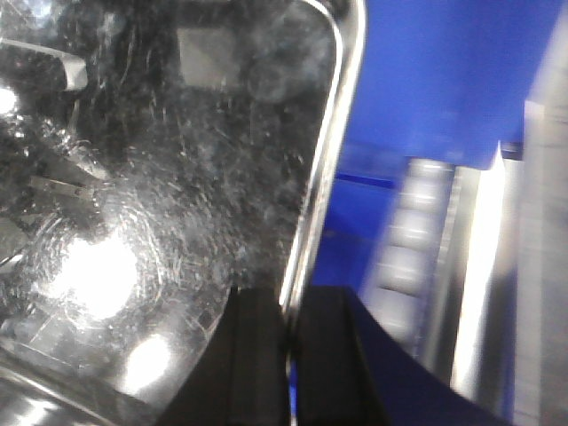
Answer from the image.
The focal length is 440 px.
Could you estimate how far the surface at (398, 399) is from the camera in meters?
0.069 m
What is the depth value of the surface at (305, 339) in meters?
0.092 m
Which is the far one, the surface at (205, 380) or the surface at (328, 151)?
The surface at (328, 151)
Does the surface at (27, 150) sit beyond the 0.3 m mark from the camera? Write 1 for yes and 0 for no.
0
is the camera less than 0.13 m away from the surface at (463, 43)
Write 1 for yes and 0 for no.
0
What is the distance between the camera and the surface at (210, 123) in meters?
0.161 m
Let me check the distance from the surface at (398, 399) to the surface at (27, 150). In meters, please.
0.177 m
